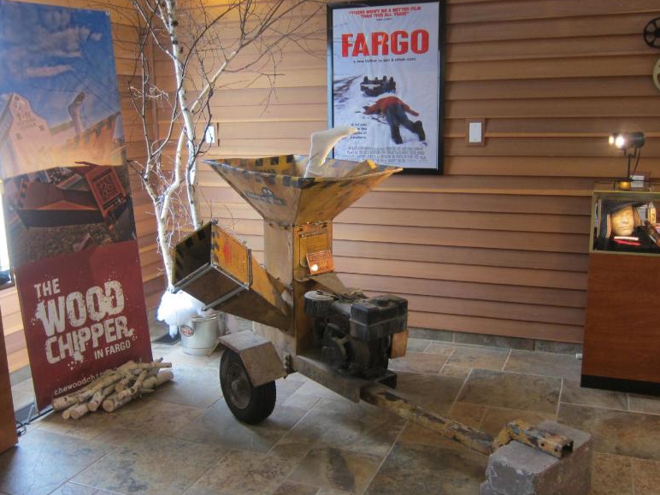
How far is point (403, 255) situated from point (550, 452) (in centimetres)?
274

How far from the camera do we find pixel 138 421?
416 cm

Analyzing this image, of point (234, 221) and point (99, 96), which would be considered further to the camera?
point (234, 221)

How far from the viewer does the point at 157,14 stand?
17.5 ft

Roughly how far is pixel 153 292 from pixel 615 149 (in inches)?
167

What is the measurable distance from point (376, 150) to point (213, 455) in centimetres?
282

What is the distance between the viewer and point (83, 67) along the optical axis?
442 cm

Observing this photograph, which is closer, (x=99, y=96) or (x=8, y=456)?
(x=8, y=456)

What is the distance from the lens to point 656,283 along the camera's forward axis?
14.0 feet

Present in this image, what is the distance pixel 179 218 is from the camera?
20.9 ft

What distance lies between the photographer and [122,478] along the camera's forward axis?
11.5 feet

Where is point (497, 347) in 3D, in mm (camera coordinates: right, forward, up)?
(1351, 5409, -809)

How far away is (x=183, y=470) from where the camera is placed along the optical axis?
11.7 ft

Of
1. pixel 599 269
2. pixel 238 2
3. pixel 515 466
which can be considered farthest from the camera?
pixel 238 2

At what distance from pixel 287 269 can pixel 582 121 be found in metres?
2.51

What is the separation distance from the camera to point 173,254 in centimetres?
383

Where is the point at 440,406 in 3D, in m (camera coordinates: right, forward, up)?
(0.72, 4.34, -1.04)

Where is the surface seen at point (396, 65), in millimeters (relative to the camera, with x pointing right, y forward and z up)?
(520, 5280, 1429)

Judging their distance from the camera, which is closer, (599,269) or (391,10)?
(599,269)

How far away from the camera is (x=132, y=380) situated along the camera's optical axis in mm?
4540

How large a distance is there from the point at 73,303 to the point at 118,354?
1.77 ft

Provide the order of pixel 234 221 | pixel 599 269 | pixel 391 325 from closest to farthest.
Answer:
pixel 391 325, pixel 599 269, pixel 234 221

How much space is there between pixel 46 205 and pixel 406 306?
2.35 metres
